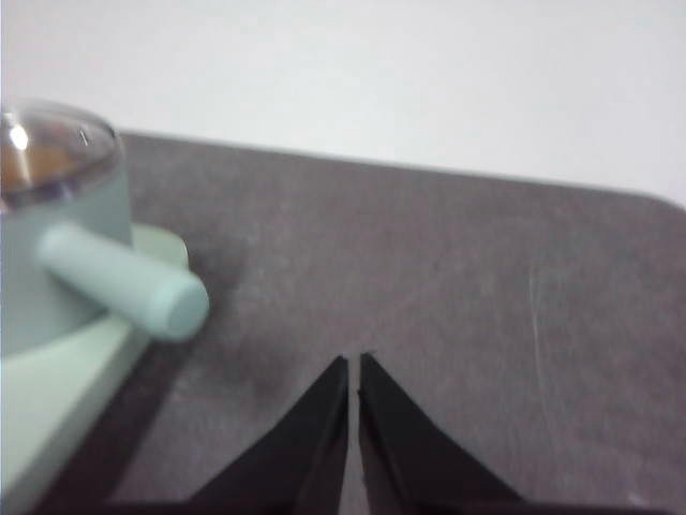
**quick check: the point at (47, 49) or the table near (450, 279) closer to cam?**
table near (450, 279)

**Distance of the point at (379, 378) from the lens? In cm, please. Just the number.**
11

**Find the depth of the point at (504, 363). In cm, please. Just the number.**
36

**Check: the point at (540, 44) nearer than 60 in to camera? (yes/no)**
Yes

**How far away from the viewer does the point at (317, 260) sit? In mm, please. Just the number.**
461

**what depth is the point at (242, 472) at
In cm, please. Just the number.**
7

